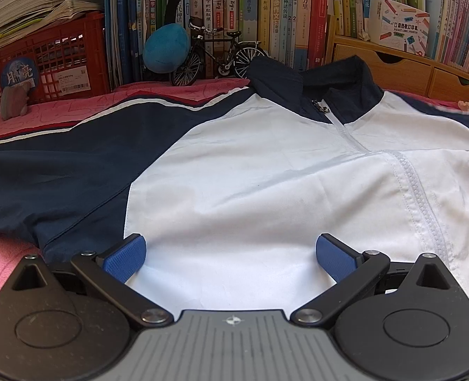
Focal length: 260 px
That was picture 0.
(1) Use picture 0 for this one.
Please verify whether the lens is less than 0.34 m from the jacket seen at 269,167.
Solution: yes
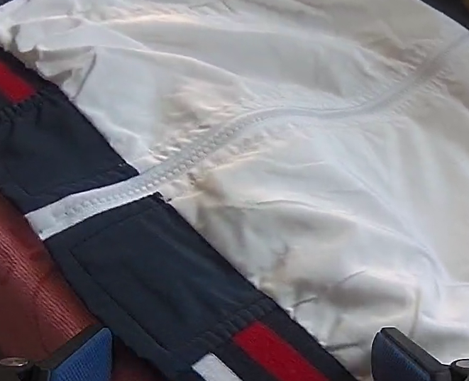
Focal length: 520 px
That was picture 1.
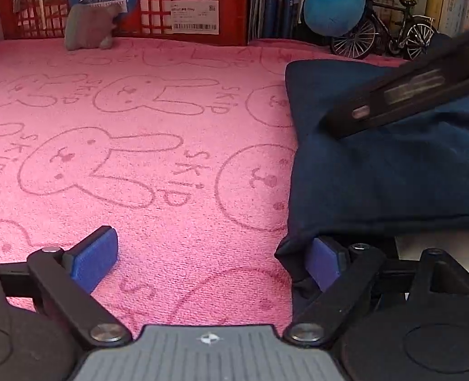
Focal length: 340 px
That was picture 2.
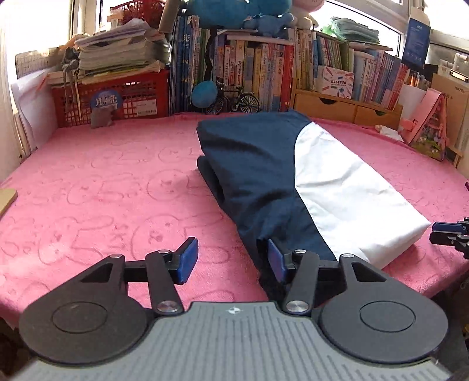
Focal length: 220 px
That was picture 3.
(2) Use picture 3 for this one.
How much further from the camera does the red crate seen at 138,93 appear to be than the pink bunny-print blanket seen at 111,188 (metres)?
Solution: 0.227
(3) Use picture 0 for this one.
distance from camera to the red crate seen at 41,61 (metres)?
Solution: 0.307
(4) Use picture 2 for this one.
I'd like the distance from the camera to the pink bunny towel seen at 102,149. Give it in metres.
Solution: 0.214
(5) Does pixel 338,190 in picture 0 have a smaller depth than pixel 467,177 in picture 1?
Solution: yes
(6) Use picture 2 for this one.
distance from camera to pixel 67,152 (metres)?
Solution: 0.210
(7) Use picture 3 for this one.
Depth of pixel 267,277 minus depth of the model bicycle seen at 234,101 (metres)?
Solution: -0.428
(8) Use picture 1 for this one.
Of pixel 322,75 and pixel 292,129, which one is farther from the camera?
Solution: pixel 322,75
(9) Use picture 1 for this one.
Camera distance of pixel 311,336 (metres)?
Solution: 0.164
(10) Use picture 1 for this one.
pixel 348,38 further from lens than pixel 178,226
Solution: yes
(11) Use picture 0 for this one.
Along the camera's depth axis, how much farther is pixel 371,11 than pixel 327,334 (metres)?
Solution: 0.309
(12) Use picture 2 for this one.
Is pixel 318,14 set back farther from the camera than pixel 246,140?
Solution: yes
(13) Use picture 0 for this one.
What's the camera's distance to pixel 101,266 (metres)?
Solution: 0.090
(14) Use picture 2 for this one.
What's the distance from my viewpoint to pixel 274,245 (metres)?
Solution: 0.164
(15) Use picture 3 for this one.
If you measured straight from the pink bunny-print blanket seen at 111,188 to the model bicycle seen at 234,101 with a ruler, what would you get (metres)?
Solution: 0.444
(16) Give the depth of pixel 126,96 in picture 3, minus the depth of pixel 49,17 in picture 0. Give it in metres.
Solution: 0.296
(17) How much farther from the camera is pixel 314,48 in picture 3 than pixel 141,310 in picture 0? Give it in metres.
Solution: 0.510
